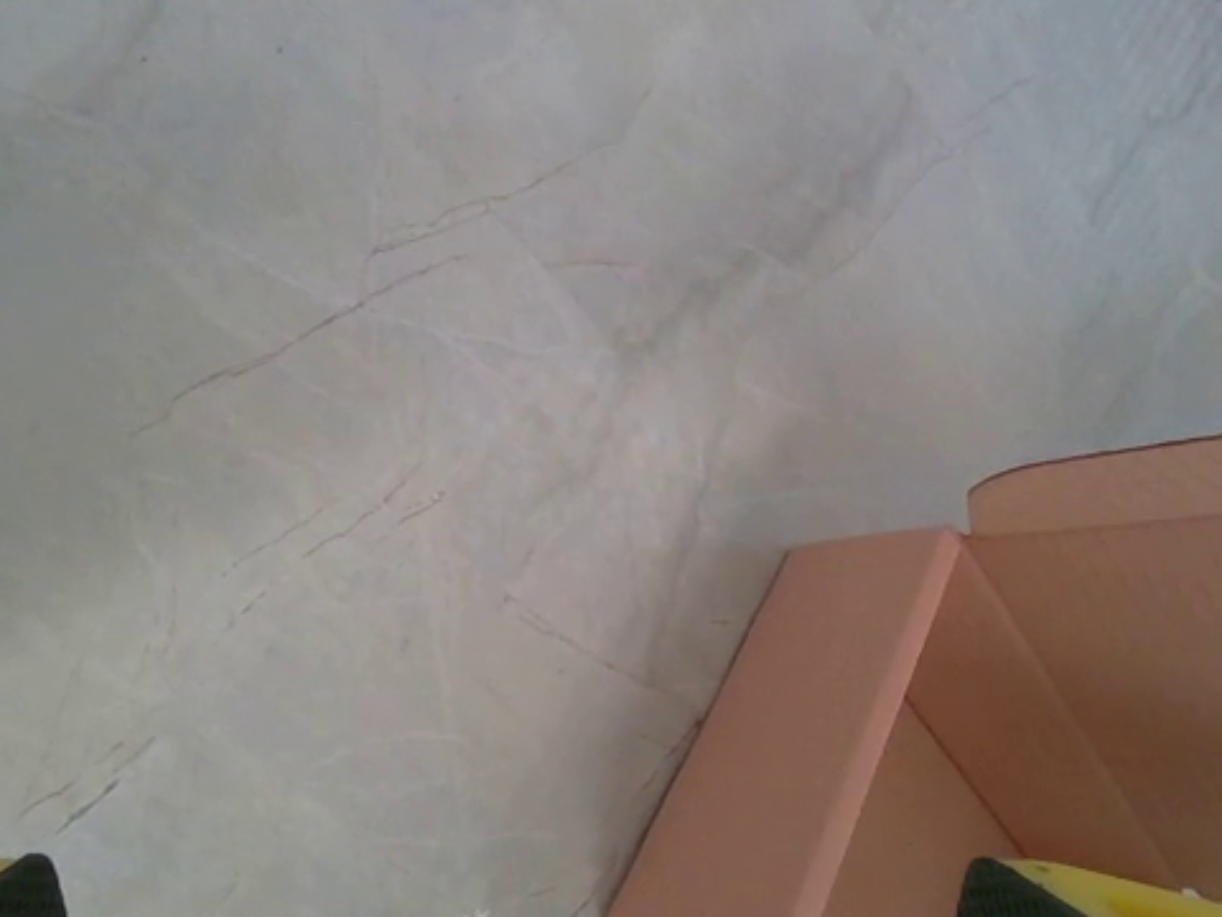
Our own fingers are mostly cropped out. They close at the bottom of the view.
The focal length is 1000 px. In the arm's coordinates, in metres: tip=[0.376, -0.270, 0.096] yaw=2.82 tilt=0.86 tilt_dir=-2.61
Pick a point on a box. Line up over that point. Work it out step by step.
Box: at (1085, 683)
Where the gripper would land: (207, 828)
Error right in the picture ≈ 0.181 m
Error up in the picture ≈ 0.021 m
Picture right, in the arm's axes = (cos(yaw), sin(yaw)) = (cos(2.82), sin(2.82)) = (-0.949, 0.316)
Picture up, in the arm's axes = (-sin(yaw), cos(yaw)) = (-0.316, -0.949)
Move = error right × picture right + error up × picture up = 0.181 × (-0.949, 0.316) + 0.021 × (-0.316, -0.949) = (-0.178, 0.037) m
Target = tip + move = (0.376, -0.270) + (-0.178, 0.037) = (0.198, -0.233) m
Distance to move = √((-0.178)² + 0.037²) = 0.182 m
Lined up before moving (within 0.02 m)? 0.182 ≥ 0.02, so no
